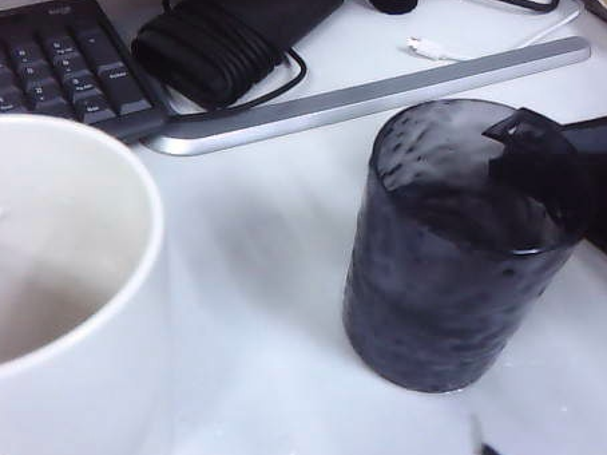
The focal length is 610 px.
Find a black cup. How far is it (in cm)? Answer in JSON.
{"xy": [477, 208], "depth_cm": 23.0}
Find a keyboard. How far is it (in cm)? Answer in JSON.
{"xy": [52, 58], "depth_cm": 34.3}
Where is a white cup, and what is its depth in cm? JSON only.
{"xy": [16, 339], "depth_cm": 22.2}
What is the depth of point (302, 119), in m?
0.363
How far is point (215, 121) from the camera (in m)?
0.351
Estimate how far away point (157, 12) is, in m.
0.431
